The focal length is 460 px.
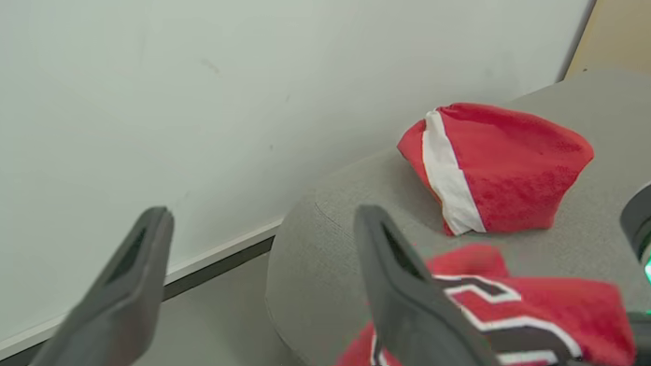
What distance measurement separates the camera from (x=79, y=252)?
0.650 metres

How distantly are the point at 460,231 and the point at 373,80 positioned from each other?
51.8 cm

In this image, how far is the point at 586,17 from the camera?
1650 millimetres

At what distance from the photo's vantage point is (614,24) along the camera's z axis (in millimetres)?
1523

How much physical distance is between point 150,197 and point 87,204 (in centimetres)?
10.3

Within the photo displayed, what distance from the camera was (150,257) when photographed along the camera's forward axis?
0.276 ft

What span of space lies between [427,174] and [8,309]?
0.615m

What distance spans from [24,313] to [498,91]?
1333 mm

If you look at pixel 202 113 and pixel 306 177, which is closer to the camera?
pixel 202 113

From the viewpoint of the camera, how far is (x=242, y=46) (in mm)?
692

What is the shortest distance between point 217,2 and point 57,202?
0.361 m

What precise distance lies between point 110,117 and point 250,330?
1.476ft

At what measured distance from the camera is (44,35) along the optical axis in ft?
1.582

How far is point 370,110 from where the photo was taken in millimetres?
1014

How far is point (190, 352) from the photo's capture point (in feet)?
2.467

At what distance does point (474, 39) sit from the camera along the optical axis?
118.6 cm

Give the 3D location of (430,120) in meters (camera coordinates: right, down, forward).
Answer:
(0.136, -0.083, 0.635)

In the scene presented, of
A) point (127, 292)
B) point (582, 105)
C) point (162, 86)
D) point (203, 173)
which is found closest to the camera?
point (127, 292)

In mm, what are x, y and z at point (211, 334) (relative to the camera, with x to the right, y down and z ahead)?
(-202, 271, 789)

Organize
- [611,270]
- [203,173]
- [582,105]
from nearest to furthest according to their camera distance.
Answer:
[611,270], [203,173], [582,105]

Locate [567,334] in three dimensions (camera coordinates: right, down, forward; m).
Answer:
(0.061, 0.039, 0.126)

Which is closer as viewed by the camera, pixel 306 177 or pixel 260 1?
pixel 260 1

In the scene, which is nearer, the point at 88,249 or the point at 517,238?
the point at 517,238
